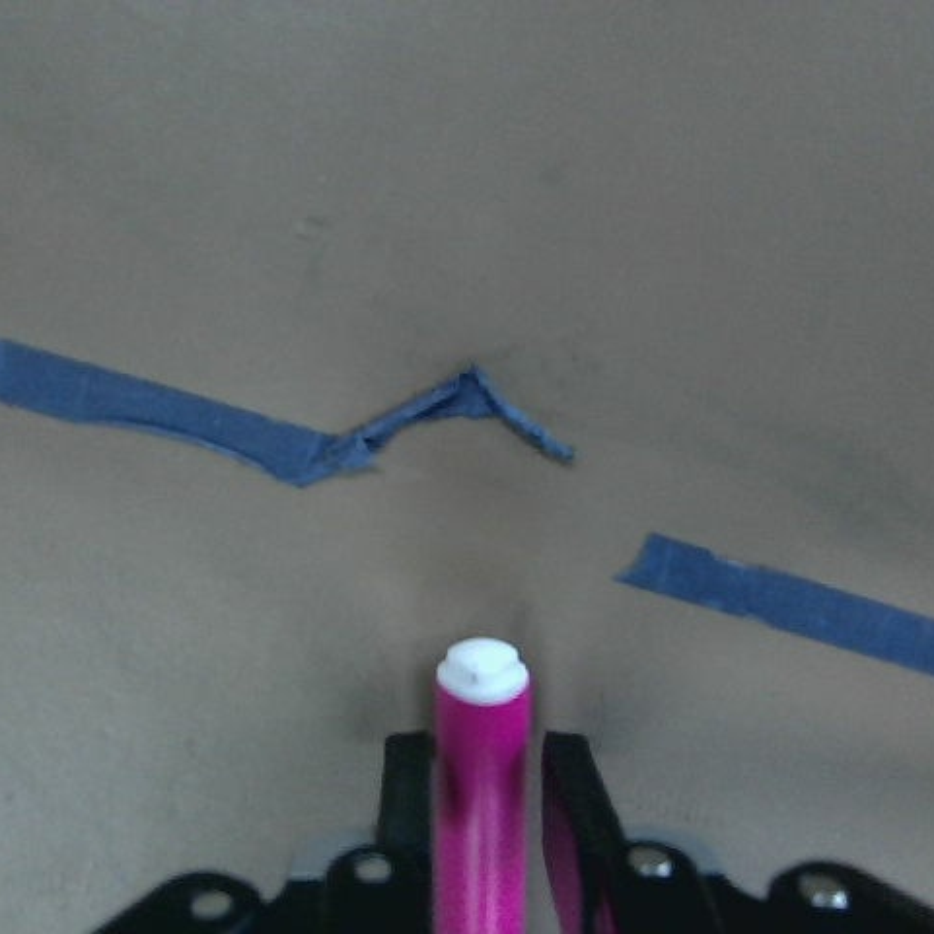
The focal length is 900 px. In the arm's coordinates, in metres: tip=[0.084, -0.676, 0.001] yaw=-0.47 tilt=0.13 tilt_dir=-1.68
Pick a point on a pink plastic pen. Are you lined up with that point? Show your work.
Pink plastic pen: pixel (485, 857)
Spot straight below the gripper: (488, 799)
Offset right in the picture ≈ -0.003 m
Offset up in the picture ≈ -0.001 m
Picture right, in the arm's axes = (cos(yaw), sin(yaw)) = (cos(-0.47), sin(-0.47)) = (0.892, -0.453)
Picture up, in the arm's axes = (-sin(yaw), cos(yaw)) = (0.453, 0.892)
Move = offset right × picture right + offset up × picture up = -0.003 × (0.892, -0.453) + (-0.001) × (0.453, 0.892) = (-0.003, 0.000) m
Target = tip + move = (0.084, -0.676) + (-0.003, 0.000) = (0.081, -0.676) m
Distance to move = √((-0.003)² + 0.000²) = 0.003 m
Lined up (within 0.02 m)? 0.003 < 0.02, so yes
